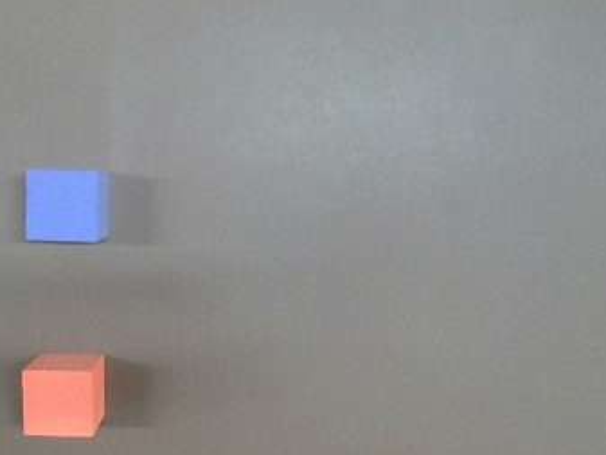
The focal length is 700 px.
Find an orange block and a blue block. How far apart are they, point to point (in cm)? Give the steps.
Orange block: pixel (63, 387), depth ≈ 61.0 cm
Blue block: pixel (69, 200), depth ≈ 58.4 cm
Gap across the image ≈ 16.2 cm
Depth gap = 61.0 - 58.4 = 2.6 cm
Distance = sqrt(gap across the image^2 + depth gap^2) = sqrt(16.2^2 + 2.6^2) = 16.4 cm
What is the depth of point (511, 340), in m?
0.66
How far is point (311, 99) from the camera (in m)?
0.63
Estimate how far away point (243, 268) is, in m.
0.65
